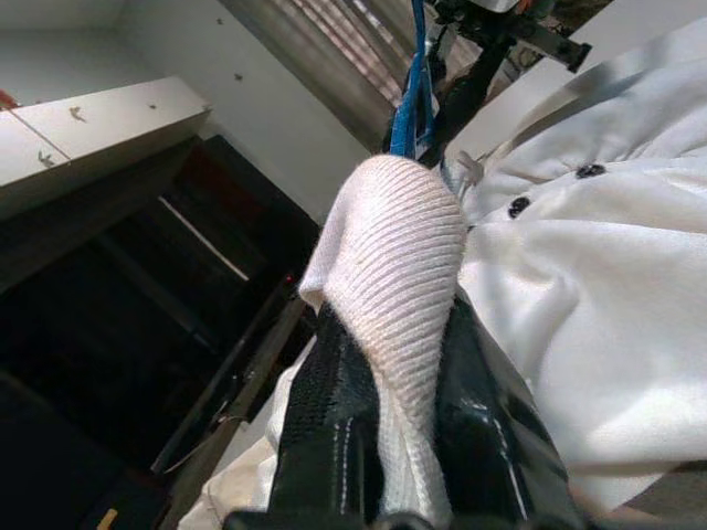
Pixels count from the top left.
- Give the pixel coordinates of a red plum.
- This photo doesn't show any red plum.
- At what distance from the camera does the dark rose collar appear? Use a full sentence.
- No dark rose collar in view, so I can't say.
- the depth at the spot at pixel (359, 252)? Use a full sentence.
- The depth at the spot at pixel (359, 252) is 6.8 centimeters.
